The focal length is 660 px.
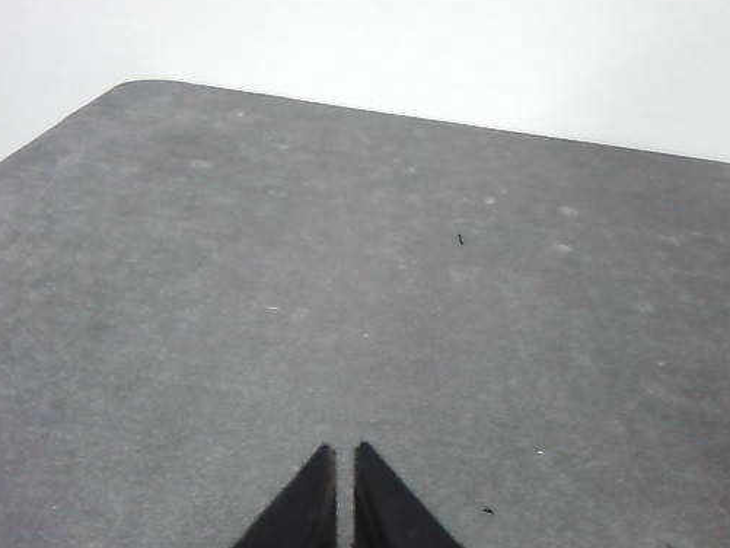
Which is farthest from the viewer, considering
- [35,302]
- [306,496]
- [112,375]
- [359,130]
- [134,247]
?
[359,130]

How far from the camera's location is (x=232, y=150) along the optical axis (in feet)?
1.875

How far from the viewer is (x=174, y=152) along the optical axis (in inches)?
21.68

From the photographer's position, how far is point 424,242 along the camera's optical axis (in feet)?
1.537

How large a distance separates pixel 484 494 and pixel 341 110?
51.8cm

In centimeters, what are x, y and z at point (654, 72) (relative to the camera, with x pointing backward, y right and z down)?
(-68.3, 28.9, -20.1)

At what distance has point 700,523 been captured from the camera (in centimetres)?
27.6

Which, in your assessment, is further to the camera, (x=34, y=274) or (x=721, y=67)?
(x=721, y=67)

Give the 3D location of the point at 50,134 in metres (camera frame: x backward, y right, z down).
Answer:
(-0.548, -0.260, -0.115)

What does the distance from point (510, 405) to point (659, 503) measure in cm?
7.6

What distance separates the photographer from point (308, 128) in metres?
0.647

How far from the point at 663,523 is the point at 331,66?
54.9 cm

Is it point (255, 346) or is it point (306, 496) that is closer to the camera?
point (306, 496)

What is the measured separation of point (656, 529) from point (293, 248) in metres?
0.263

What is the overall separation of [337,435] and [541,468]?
91mm

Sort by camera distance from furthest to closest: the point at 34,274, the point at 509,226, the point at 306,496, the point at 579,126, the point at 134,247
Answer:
the point at 579,126
the point at 509,226
the point at 134,247
the point at 34,274
the point at 306,496

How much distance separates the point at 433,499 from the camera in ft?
0.876

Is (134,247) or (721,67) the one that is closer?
(134,247)

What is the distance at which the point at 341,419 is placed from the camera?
0.984 feet

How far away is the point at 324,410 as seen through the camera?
11.98 inches

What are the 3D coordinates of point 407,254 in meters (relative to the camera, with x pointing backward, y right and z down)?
(-0.450, 0.029, -0.013)

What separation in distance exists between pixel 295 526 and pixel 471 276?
0.356m

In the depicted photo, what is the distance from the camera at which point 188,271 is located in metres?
0.392
